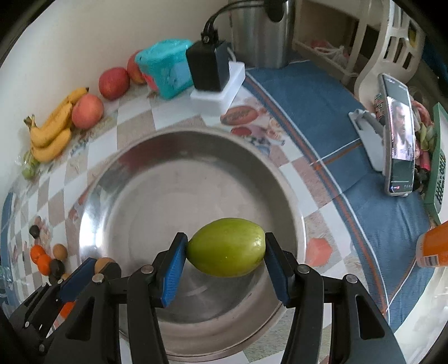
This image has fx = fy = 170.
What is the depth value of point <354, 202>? 0.159 m
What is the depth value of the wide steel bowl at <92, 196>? 0.160 m
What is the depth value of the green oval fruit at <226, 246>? 0.094 m
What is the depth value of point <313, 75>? 0.251 m
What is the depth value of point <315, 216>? 0.159 m
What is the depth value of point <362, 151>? 0.182 m
